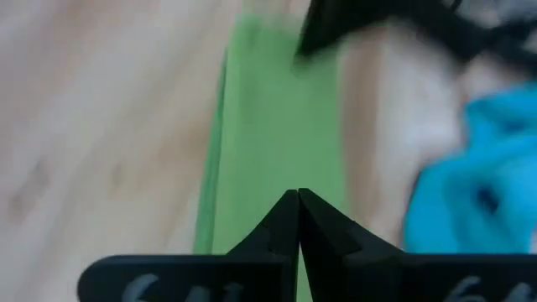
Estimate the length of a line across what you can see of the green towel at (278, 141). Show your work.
True span ≈ 10.2 cm
Edge pixels: (211, 132), (342, 151)
Apparent span = √((342 - 211)² + (151 - 132)²) = 132 px
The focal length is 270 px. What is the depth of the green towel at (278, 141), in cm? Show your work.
Depth = focal length · true span / apparent span = 270 · 10.2 / 132 = 20.9 cm
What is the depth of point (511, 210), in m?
0.206
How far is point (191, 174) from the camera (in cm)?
17.2
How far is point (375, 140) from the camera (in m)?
0.232
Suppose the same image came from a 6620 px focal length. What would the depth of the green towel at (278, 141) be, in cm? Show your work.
Depth = focal length · true span / apparent span = 6620 · 10.2 / 132 = 511.5 cm
